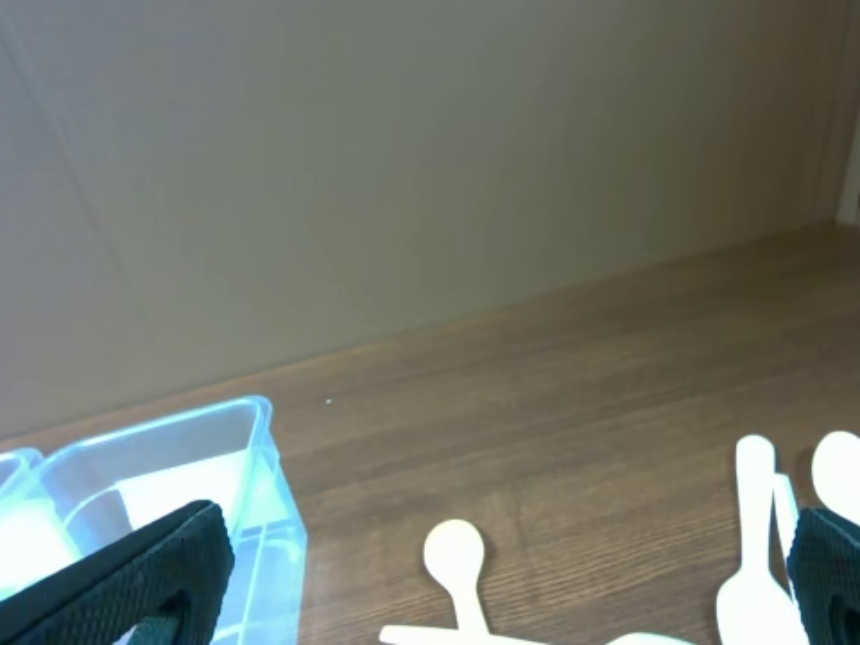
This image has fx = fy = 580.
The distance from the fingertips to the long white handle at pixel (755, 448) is 31.7 centimeters.
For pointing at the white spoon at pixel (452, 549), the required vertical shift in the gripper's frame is down.
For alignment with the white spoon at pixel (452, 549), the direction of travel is left.
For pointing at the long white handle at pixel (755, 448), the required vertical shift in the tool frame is down.
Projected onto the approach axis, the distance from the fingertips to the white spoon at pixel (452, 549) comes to 18.1 centimeters.
